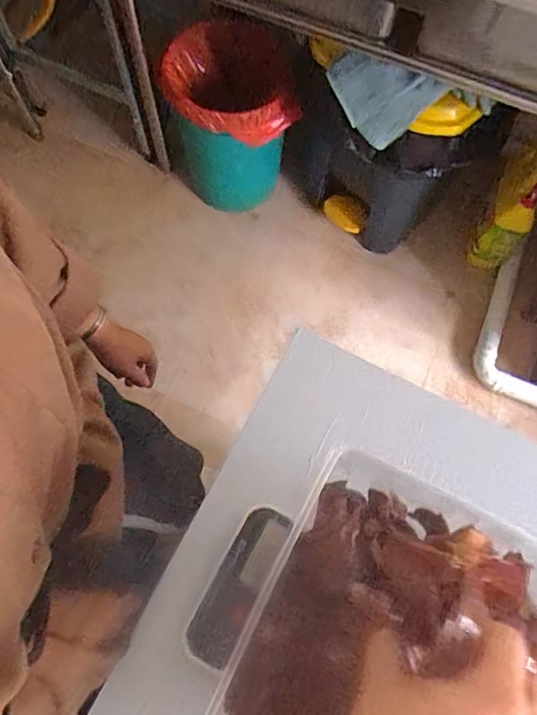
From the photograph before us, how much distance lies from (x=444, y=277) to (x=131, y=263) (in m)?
0.869

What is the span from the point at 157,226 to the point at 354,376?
111.4 cm

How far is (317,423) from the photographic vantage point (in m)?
0.512

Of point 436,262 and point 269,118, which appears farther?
point 436,262

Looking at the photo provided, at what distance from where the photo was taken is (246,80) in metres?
1.236

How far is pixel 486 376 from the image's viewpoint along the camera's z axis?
1270mm

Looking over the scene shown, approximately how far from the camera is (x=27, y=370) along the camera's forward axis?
25.4cm

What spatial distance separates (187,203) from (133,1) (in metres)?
0.545

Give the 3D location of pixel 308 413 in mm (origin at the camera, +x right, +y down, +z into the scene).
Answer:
(40, 57, 513)

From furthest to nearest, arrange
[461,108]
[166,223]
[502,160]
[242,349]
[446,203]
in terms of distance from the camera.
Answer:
1. [166,223]
2. [242,349]
3. [446,203]
4. [502,160]
5. [461,108]

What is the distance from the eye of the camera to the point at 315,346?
514 mm

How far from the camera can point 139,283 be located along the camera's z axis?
4.622ft

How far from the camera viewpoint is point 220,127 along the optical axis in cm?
113.9

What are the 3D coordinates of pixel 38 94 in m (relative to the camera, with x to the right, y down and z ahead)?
(-0.665, -0.760, 1.465)

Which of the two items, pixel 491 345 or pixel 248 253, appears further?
pixel 248 253

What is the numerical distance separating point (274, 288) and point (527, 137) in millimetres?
692

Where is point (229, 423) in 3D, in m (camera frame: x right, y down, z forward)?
(-0.096, 0.161, 1.243)

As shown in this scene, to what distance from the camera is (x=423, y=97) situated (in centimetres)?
90.1

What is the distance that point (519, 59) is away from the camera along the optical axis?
2.714 feet

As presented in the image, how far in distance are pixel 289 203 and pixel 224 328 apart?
418 mm

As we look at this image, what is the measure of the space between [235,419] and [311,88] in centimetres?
78.3

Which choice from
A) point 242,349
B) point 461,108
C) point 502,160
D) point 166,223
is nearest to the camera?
point 461,108

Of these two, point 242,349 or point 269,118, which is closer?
point 269,118
